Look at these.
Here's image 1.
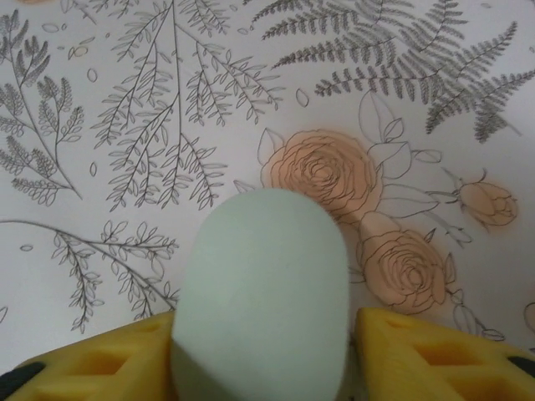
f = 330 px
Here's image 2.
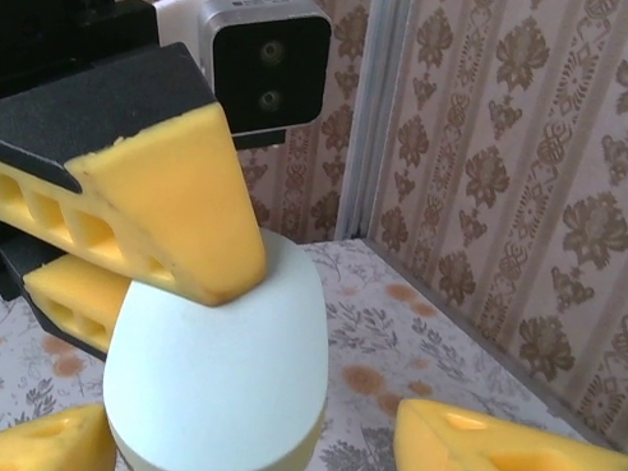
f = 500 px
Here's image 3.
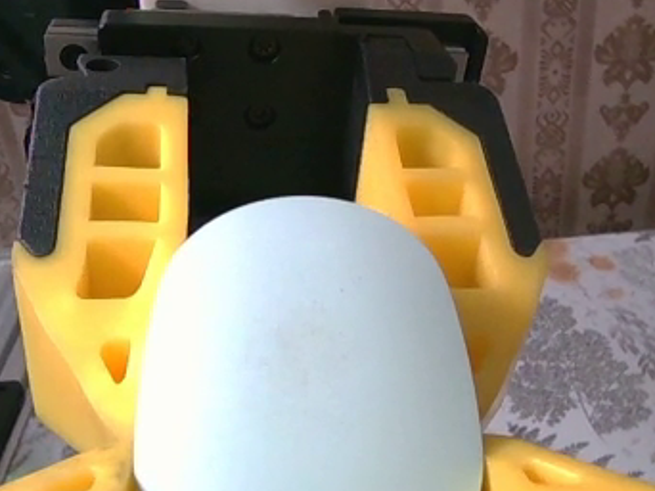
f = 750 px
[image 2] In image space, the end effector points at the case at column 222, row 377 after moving up.
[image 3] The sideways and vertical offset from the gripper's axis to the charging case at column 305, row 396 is 0.1 centimeters to the left and 1.9 centimeters up.
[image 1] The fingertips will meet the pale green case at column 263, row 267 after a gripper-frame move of 0.3 centimeters to the left, 2.4 centimeters up and 0.5 centimeters back.
